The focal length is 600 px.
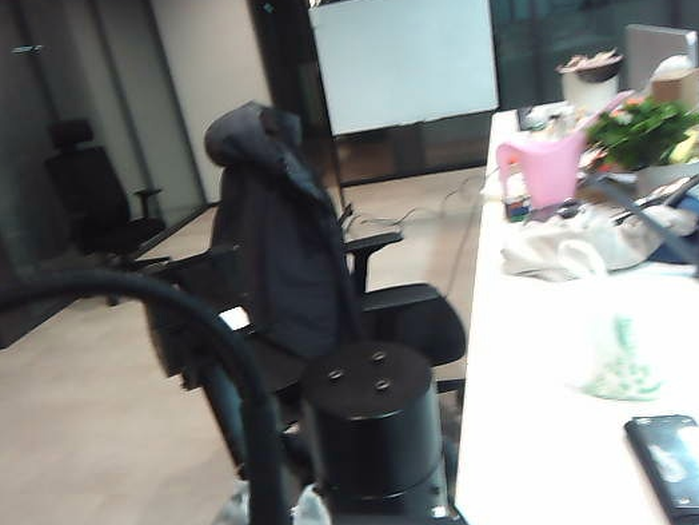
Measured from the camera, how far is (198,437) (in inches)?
94.19

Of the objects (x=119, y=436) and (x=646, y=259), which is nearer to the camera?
(x=646, y=259)

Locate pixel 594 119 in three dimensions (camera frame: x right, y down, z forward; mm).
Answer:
(589, -344, 1496)

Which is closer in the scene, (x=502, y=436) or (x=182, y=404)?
(x=502, y=436)

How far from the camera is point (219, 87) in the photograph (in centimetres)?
514.0

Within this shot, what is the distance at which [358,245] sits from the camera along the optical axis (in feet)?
6.738

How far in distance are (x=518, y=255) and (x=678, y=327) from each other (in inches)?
14.30

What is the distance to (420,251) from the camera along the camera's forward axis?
3726 millimetres

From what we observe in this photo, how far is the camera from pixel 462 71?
3.831 metres

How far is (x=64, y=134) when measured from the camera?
4.111 metres

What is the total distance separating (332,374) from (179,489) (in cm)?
205.8

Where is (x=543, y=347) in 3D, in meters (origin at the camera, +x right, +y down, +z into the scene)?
(0.312, 0.138, 0.992)

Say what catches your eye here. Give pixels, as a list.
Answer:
- charger cable (94, 290)

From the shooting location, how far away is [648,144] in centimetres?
140.4

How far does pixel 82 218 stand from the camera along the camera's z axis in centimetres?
397.6

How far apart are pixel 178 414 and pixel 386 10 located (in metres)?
2.692

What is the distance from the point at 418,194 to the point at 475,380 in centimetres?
410.3

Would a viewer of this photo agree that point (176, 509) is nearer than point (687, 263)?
No
